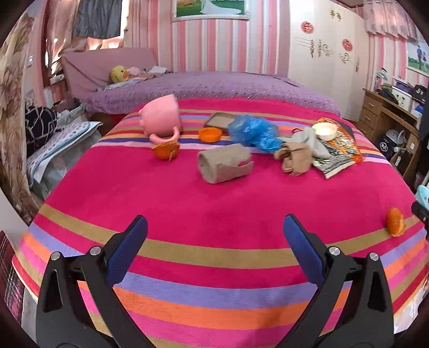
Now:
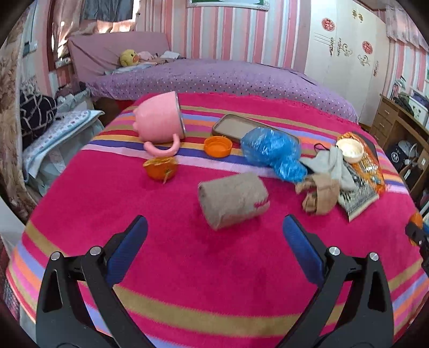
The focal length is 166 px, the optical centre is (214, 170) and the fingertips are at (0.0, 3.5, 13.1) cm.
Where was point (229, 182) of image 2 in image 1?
[220, 149]
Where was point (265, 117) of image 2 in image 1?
[249, 113]
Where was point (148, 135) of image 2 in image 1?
[153, 129]
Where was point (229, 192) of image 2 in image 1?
[221, 154]
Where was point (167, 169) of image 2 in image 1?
[172, 149]
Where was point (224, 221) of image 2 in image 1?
[219, 174]
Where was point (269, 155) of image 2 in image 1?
[251, 134]
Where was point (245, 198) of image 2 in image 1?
[234, 158]
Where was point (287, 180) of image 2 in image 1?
[267, 150]
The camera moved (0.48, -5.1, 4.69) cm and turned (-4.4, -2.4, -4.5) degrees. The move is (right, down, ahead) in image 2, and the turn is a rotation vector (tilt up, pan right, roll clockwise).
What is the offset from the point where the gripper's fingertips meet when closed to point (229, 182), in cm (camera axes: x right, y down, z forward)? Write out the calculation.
In image 1: (220, 149)
Lens distortion: small
With the camera's turn undone = (220, 149) rotated by (4.4, 2.4, 4.5) degrees = (229, 137)
Shift in y = 137 - 182 = -45 px
Pixels from centre = 137 - 170 = -33 px
Depth = (focal length · move down - pixels from centre · move ahead) / shift = (166 · (-5.1) - (-33) · 4.69) / (-45) = (-846.6 - (-154.77)) / (-45) = -691.83 / (-45) = 15.4 cm
Right of the camera = (x - centre x) · depth / focal length = (229 - 214) · 15.4 / 166 = 1.4 cm
Down from the camera = (y - centre y) · depth / focal length = (182 - 170) · 15.4 / 166 = 1.1 cm
Offset = (right, down, depth) - fingertips = (1.4, 1.1, 15.4) - (0.0, 3.5, 13.1) = (1.4, -2.4, 2.3) cm
Between the fingers? no
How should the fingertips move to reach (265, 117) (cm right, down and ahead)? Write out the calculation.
In image 1: (249, 113)
Lens distortion: small
With the camera's turn undone = (249, 113) rotated by (4.4, 2.4, 4.5) degrees = (263, 101)
Shift in y = 101 - 117 = -16 px
Pixels from centre = 101 - 170 = -69 px
Depth = (focal length · move down - pixels from centre · move ahead) / shift = (166 · (-5.1) - (-69) · 4.69) / (-16) = (-846.6 - (-323.61)) / (-16) = -522.99 / (-16) = 32.7 cm
Right of the camera ≈ 10.8 cm
Down from the camera ≈ -11.3 cm
Offset = (right, down, depth) - fingertips = (10.8, -11.3, 32.7) - (0.0, 3.5, 13.1) = (10.8, -14.8, 19.6) cm
Between the fingers? no
